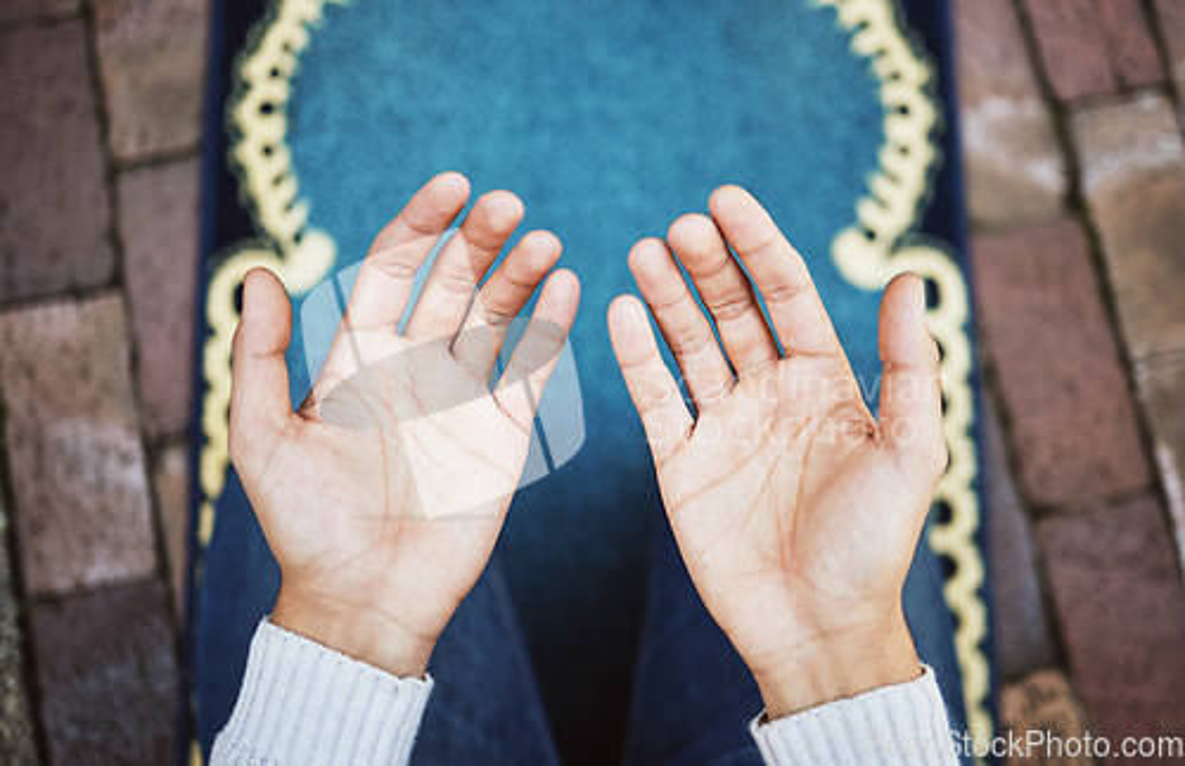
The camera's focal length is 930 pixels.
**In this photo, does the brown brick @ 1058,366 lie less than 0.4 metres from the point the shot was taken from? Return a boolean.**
False

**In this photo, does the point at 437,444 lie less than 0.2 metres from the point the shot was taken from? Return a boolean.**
False

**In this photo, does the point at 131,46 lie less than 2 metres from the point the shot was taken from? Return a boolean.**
True

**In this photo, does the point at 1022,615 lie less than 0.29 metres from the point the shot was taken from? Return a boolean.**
False

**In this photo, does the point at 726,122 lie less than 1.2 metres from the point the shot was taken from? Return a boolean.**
True

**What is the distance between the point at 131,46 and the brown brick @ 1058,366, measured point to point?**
0.71 metres

